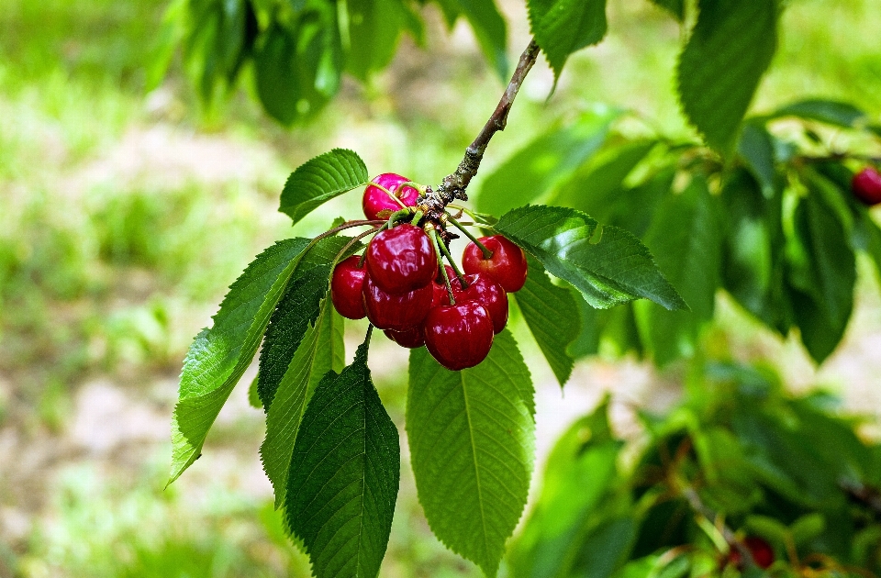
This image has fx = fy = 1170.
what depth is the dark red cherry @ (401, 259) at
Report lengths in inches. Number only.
14.8
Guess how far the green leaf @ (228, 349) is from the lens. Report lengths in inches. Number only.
15.2
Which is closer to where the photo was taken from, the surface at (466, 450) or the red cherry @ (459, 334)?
red cherry @ (459, 334)
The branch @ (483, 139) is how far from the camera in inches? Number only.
15.9
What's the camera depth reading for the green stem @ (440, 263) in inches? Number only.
16.1
